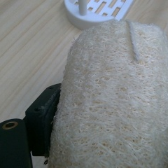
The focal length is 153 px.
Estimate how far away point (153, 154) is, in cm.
4.8
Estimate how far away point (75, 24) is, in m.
0.160
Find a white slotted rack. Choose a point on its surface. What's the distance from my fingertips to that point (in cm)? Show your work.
Where the fingertips would meet: at (112, 94), depth: about 11.4 cm
White slotted rack: at (91, 14), depth: about 15.0 cm
Ahead = object depth - fingertip depth = 15.0 - 11.4 = 3.6 cm
Right of the fingertips: about -1.8 cm
Down from the fingertips: about -7.7 cm
Straight-line distance = sqrt(ahead^2 + right^2 + down^2) = sqrt(3.6^2 + (-1.8)^2 + (-7.7)^2) = 8.7 cm
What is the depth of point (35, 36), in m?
0.158
